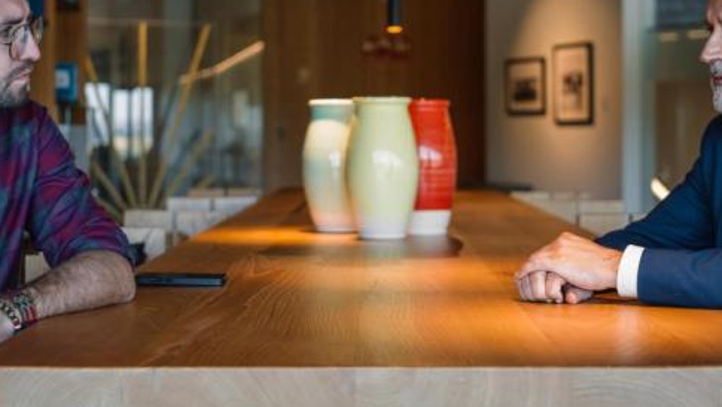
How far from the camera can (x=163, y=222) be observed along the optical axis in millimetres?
4370

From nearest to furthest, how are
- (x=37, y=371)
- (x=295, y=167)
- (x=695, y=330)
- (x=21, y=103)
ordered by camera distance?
1. (x=37, y=371)
2. (x=695, y=330)
3. (x=21, y=103)
4. (x=295, y=167)

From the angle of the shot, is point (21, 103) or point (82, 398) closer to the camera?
point (82, 398)

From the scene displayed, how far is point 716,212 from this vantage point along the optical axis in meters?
2.22

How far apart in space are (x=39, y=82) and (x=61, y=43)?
3.59 ft

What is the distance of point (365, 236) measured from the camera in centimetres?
272

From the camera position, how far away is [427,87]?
54.3ft

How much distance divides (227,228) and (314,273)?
1.04 m

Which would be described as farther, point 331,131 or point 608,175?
point 608,175

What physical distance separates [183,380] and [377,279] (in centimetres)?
80

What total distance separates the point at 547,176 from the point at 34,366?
40.8ft

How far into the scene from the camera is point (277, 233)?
295 cm

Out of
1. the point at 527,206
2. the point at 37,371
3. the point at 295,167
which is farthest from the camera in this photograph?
the point at 295,167

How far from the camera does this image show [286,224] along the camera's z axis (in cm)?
321

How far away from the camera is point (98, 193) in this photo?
10.3 metres

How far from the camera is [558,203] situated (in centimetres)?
494

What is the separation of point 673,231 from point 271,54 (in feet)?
44.0

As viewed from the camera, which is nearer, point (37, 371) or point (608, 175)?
point (37, 371)

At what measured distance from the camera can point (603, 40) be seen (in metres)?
12.4

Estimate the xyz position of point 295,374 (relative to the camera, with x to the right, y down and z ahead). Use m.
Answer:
(-0.06, 0.16, 1.24)

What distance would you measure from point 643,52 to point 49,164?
1035 cm

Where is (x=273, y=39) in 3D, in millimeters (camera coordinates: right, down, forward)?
(-1051, -1959, 15541)

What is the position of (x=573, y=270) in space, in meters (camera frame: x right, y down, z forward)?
(0.28, 0.09, 1.74)
